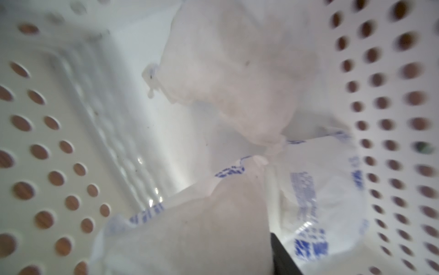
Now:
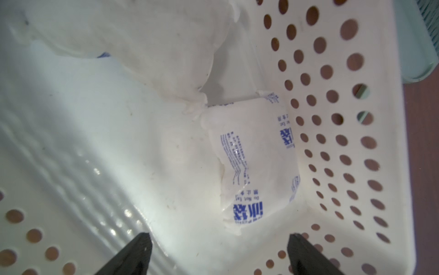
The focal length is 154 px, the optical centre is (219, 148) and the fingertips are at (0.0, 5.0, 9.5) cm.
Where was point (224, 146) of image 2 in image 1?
[293, 183]
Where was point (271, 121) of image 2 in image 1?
[341, 160]
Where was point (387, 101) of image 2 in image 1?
out of view
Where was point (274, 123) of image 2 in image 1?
[344, 163]
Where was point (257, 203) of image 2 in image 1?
[321, 242]
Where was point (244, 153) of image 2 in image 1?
[316, 193]
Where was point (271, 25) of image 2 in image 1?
[353, 69]
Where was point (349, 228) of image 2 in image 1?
out of view
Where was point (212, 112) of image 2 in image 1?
[287, 151]
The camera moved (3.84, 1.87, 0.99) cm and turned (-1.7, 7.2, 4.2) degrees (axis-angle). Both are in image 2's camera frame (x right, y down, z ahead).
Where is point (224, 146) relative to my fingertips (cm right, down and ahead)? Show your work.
Match in image 1: (293, 183)
Lens distortion: small
With the camera's turn undone = (293, 183) rotated by (1.7, -7.2, -4.2) degrees = (272, 172)
Disparity in x = 272 - 224 = 48 px
Pixels from centre = 272 - 219 = 53 px
Depth = (focal length * move right - pixels from centre * move ahead) / disparity = (154 * 3.84 - 53 * 0.99) / 48 = (591.36 - 52.47) / 48 = 538.89 / 48 = 11.2 cm
Right of the camera = (x - centre x) * depth / focal length = (224 - 219) * 11.2 / 154 = 0.4 cm
Down from the camera = (y - centre y) * depth / focal length = (146 - 148) * 11.2 / 154 = -0.1 cm
Offset = (right, down, depth) - fingertips = (0.4, -0.1, 11.2) - (0.0, 5.0, 9.5) = (0.4, -5.1, 1.7) cm
Would closing now pinch that exact spot? no
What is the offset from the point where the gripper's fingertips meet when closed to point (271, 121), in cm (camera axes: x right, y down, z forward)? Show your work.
Match in image 1: (341, 160)
Lens distortion: small
With the camera's turn undone = (341, 160) rotated by (1.7, -7.2, -4.2) degrees = (312, 147)
Disparity in x = 312 - 271 = 41 px
Pixels from centre = 312 - 219 = 93 px
Depth = (focal length * move right - pixels from centre * move ahead) / disparity = (154 * 3.84 - 93 * 0.99) / 41 = (591.36 - 92.07) / 41 = 499.29 / 41 = 12.2 cm
Right of the camera = (x - centre x) * depth / focal length = (271 - 219) * 12.2 / 154 = 4.1 cm
Down from the camera = (y - centre y) * depth / focal length = (121 - 148) * 12.2 / 154 = -2.1 cm
Offset = (right, down, depth) - fingertips = (4.1, -2.1, 12.2) - (0.0, 5.0, 9.5) = (4.1, -7.1, 2.7) cm
Would closing now pinch that exact spot? no
